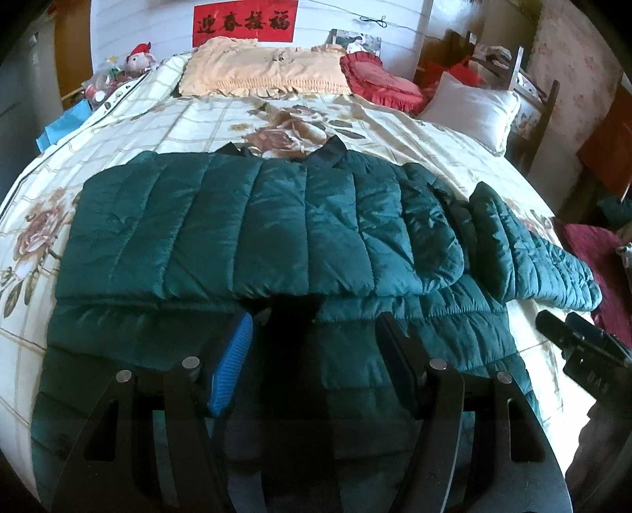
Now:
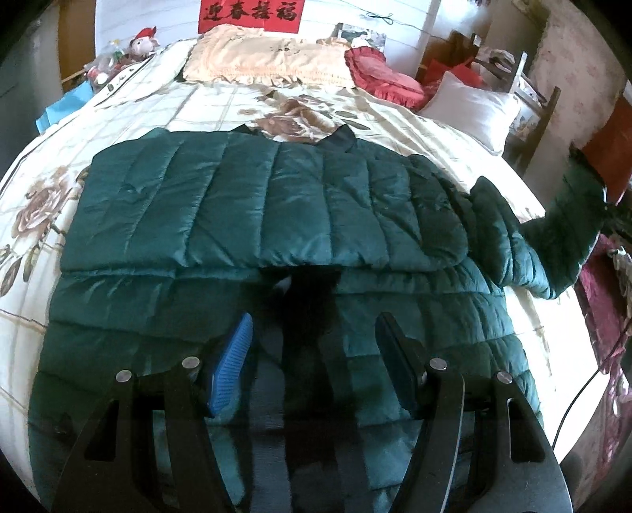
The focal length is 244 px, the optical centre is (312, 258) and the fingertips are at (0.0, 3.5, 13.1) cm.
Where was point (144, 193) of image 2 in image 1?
[127, 223]
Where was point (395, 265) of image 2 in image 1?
[381, 291]
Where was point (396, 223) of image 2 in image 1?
[385, 243]
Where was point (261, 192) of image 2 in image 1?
[236, 219]
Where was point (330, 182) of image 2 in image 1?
[313, 203]
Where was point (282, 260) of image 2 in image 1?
[255, 293]
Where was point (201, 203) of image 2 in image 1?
[178, 234]
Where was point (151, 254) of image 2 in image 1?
[132, 287]
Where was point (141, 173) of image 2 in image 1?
[125, 202]
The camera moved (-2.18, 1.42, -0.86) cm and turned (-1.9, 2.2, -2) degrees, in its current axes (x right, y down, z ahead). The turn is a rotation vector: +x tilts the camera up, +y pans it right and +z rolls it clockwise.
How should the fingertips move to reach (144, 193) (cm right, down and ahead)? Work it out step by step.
Same point in image 1: (127, 223)
Lens distortion: too large to triangulate
Depth ≈ 16.5 cm
Right of the camera ≈ -14.2 cm
Down from the camera ≈ -5.5 cm
From the fingertips = (right, down, depth) - fingertips = (-14.2, -5.5, 16.5) - (0.0, 3.5, 13.1) = (-14.2, -9.0, 3.4) cm
Between the fingers? no
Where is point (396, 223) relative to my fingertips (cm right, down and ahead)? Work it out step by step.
Same point in image 1: (385, 243)
Lens distortion: too large to triangulate
Depth ≈ 20.7 cm
Right of the camera ≈ 7.5 cm
Down from the camera ≈ -3.1 cm
From the fingertips = (right, down, depth) - fingertips = (7.5, -3.1, 20.7) - (0.0, 3.5, 13.1) = (7.5, -6.6, 7.6) cm
Between the fingers? no
